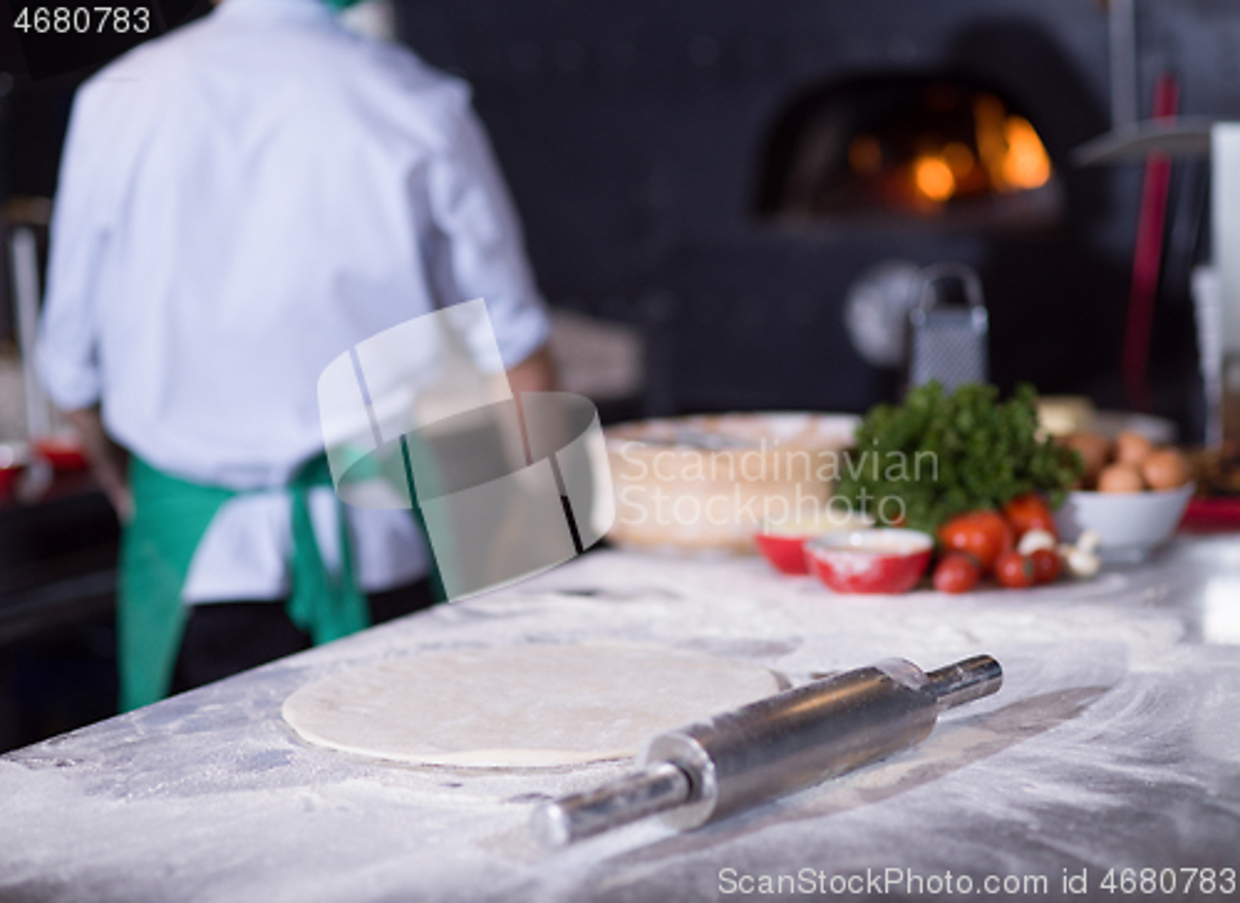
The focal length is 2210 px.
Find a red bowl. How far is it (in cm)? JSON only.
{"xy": [871, 559], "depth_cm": 200.3}
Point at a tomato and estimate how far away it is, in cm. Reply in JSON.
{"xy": [978, 537], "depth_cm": 205.4}
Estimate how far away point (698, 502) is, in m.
2.173
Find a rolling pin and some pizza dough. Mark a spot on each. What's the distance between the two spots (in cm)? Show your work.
Rolling pin: at (770, 745), depth: about 150.7 cm
Pizza dough: at (522, 703), depth: about 171.9 cm
Offset across the image: about 17.9 cm
Depth offset = 171.9 - 150.7 = 21.2 cm
Straight-line distance = sqrt(offset across the image^2 + depth offset^2) = sqrt(17.9^2 + 21.2^2) = 27.7 cm
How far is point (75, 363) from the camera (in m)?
2.480
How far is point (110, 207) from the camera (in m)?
2.328
